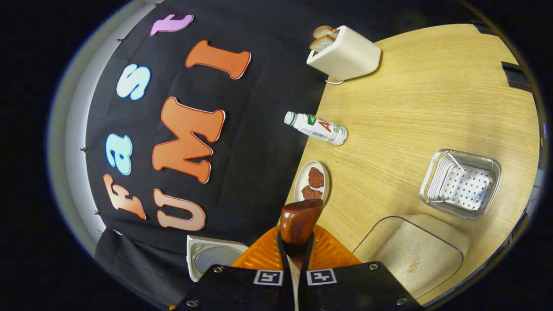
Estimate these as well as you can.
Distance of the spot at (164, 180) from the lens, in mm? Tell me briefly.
Estimated at 704mm.
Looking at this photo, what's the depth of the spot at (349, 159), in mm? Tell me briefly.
Roughly 454mm.
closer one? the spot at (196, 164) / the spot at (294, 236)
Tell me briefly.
Pretty sure it's the spot at (294, 236).
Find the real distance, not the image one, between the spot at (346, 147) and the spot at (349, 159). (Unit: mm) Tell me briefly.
I get 50mm.
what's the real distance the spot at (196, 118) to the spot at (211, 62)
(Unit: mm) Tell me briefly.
Around 295mm.
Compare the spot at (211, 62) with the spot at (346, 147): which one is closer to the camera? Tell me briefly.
That's the spot at (346, 147).
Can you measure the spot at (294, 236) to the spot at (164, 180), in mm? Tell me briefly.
Around 842mm, point to point.
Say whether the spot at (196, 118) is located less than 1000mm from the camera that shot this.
yes
